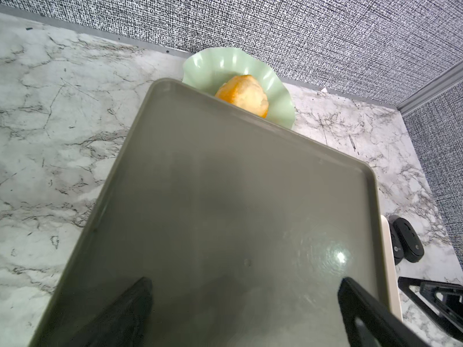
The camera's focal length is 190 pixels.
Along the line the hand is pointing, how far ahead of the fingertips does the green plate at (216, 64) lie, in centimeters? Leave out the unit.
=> 36.0
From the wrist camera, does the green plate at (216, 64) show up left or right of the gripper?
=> left
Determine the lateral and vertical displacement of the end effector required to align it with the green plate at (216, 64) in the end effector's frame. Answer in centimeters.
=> left: 4.7; up: 9.9
